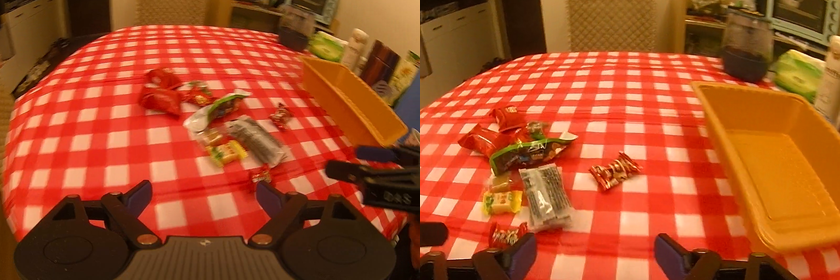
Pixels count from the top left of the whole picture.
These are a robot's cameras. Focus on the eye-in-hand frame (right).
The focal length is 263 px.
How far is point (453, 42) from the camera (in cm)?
208.6
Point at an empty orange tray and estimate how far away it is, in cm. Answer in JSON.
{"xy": [781, 164], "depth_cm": 29.8}
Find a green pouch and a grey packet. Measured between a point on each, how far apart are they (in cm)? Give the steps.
Green pouch: pixel (529, 152), depth: about 30.8 cm
Grey packet: pixel (545, 198), depth: about 25.2 cm
Gap in the image plane: about 5.8 cm
Depth gap = 30.8 - 25.2 = 5.6 cm
Distance = sqrt(gap in the image plane^2 + depth gap^2) = sqrt(5.8^2 + 5.6^2) = 8.1 cm
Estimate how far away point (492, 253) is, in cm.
9.1
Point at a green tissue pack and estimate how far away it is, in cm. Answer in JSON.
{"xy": [801, 73], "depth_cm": 45.0}
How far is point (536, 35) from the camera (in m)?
2.847
